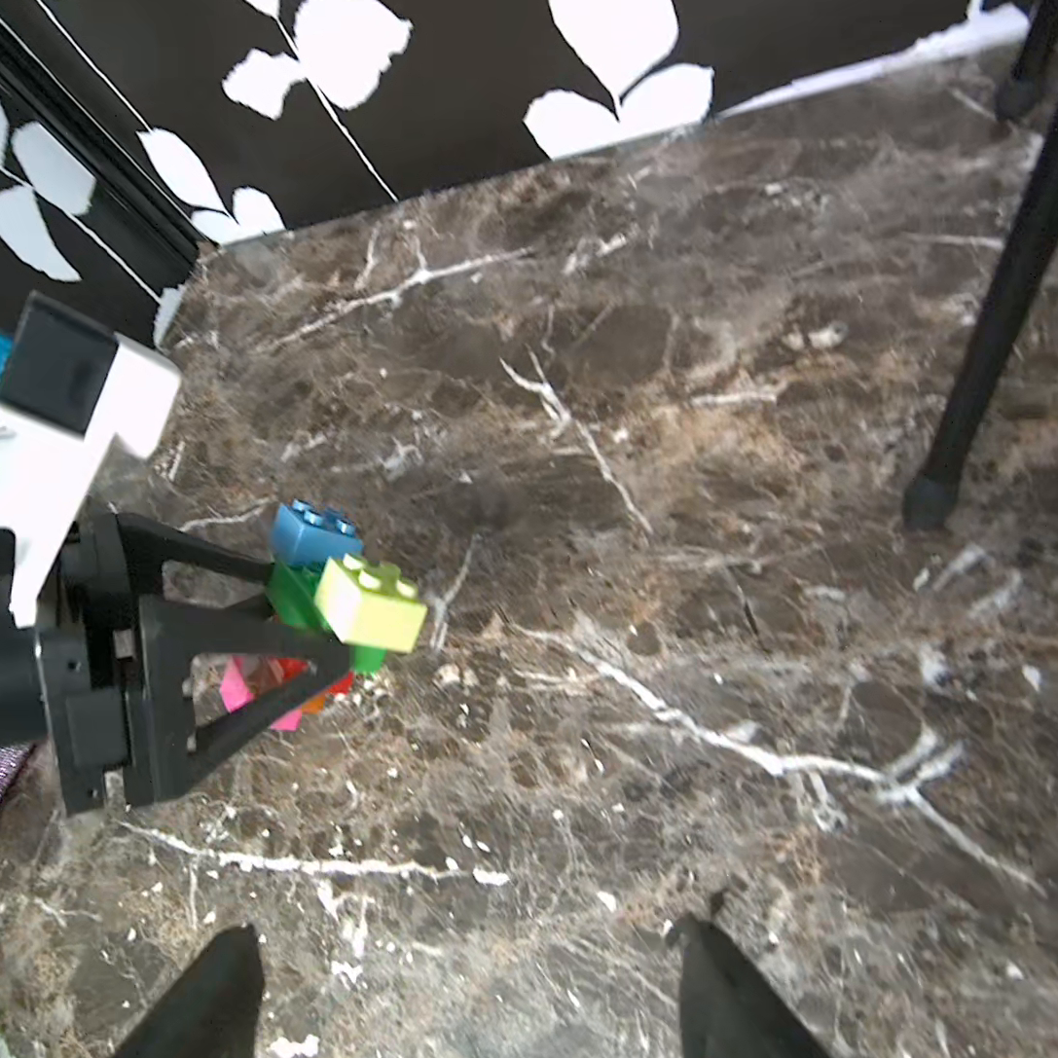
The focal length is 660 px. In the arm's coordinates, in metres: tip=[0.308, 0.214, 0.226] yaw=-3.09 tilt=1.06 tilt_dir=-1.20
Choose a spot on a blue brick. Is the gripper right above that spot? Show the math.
Blue brick: pixel (312, 533)
Spot straight below the gripper: (723, 975)
Gap right in the picture ~ -0.124 m
Gap up in the picture ~ 0.159 m
Picture right, in the arm's axes = (cos(yaw), sin(yaw)) = (cos(-3.09), sin(-3.09)) = (-0.999, -0.052)
Picture up, in the arm's axes = (-sin(yaw), cos(yaw)) = (0.052, -0.999)
Move = gap right * picture right + gap up * picture up = -0.124 * (-0.999, -0.052) + 0.159 * (0.052, -0.999) = (0.132, -0.152) m
Target = tip + move = (0.308, 0.214) + (0.132, -0.152) = (0.440, 0.062) m
Length of the move = sqrt(0.132**2 + (-0.152)**2) = 0.201 m
Lined up (within 0.02 m)? 0.201 >= 0.02, so no
